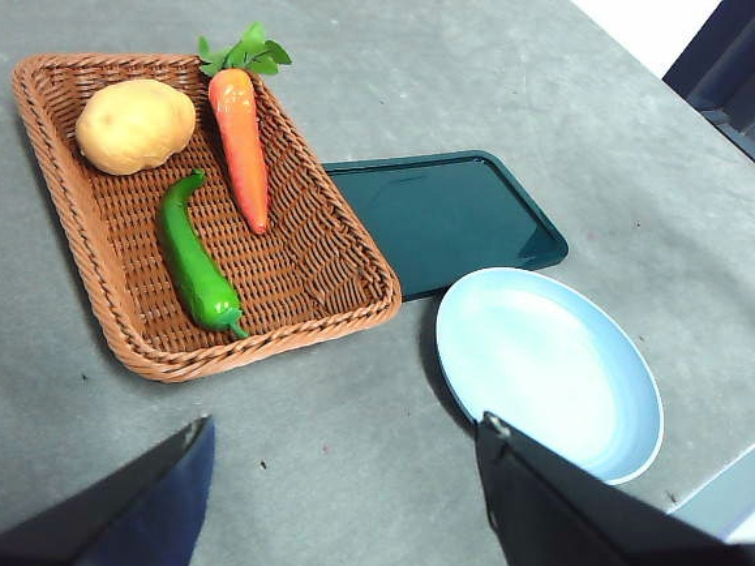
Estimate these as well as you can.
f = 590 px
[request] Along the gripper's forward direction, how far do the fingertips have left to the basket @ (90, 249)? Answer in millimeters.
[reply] Close to 228 millimeters.
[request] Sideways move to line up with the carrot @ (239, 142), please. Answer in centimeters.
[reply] For the carrot @ (239, 142): 8.6 centimeters to the left.
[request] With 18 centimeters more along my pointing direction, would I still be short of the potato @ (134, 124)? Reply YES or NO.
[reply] YES
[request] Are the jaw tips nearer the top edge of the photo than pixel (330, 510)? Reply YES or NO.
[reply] YES.
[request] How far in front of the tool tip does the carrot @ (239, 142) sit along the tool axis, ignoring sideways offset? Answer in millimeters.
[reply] Around 372 millimeters forward.
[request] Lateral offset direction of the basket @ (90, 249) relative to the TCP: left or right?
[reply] The answer is left.
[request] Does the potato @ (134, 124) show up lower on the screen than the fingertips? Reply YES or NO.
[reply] NO.
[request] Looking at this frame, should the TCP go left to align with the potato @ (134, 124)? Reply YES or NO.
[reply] YES
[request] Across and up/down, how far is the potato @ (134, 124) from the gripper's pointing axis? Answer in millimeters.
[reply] The sideways and vertical offset from the gripper's axis to the potato @ (134, 124) is 154 millimeters to the left and 50 millimeters up.
